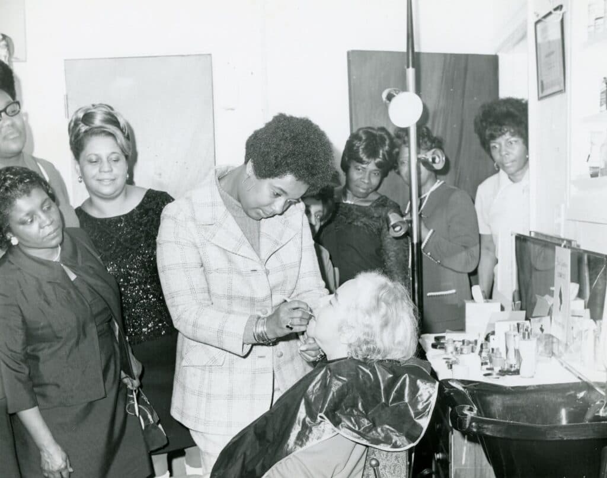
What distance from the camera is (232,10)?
2586 mm

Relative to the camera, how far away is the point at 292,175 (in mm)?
1583

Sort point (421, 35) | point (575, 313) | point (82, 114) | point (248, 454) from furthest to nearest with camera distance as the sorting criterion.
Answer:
point (421, 35) > point (82, 114) > point (575, 313) > point (248, 454)

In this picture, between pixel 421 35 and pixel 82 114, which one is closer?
pixel 82 114

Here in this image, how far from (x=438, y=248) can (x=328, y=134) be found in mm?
743

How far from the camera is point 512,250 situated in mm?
2578

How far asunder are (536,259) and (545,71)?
70 centimetres

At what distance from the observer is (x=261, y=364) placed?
5.74 ft

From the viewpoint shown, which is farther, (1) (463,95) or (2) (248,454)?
(1) (463,95)

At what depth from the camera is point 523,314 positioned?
2.26m

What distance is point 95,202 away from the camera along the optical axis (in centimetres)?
223

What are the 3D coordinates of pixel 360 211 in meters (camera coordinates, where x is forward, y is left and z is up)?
(2.68, -0.26, 0.13)

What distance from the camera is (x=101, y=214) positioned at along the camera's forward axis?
7.23ft

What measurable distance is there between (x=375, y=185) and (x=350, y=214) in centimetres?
19

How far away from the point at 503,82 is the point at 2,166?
2106 millimetres

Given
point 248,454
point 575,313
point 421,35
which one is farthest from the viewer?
point 421,35

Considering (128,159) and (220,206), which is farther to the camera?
(128,159)

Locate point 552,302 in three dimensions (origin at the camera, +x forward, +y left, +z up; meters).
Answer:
(2.08, -0.89, -0.23)

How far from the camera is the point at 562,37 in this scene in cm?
192

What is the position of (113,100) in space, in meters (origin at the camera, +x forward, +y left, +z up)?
(2.54, 0.82, 0.60)

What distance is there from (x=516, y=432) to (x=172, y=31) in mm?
2103

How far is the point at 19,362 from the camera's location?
1649 millimetres

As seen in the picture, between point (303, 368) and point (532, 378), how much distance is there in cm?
76
